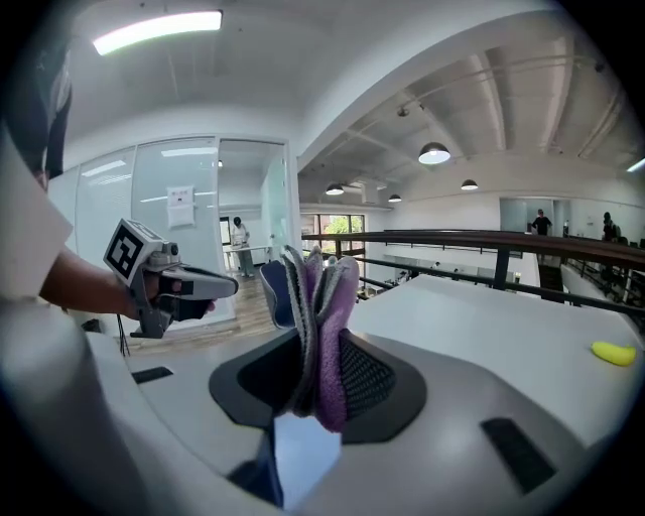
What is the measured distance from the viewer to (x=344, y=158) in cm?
466.9

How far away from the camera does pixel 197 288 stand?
16.7cm

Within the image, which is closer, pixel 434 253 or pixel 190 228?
pixel 190 228

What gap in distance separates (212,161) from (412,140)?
193.26 inches

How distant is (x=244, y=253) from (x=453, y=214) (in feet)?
24.68

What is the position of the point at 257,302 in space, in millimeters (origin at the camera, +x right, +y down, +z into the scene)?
(-1169, 842, 2490)

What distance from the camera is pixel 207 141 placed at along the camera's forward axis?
1.38 m

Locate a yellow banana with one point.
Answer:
(613, 353)

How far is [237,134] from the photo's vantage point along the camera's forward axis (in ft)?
5.05

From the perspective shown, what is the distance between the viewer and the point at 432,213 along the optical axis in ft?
18.15

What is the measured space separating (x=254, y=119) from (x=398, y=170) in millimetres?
5723

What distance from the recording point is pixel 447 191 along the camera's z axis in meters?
4.64

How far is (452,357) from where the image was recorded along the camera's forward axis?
0.740ft

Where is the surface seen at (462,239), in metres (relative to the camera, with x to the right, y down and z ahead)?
(0.700, -0.079, 0.617)

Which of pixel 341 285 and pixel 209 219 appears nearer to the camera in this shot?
pixel 341 285

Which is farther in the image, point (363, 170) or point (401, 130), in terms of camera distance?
point (363, 170)

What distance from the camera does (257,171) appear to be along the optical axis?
1.91 meters

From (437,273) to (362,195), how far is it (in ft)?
15.17
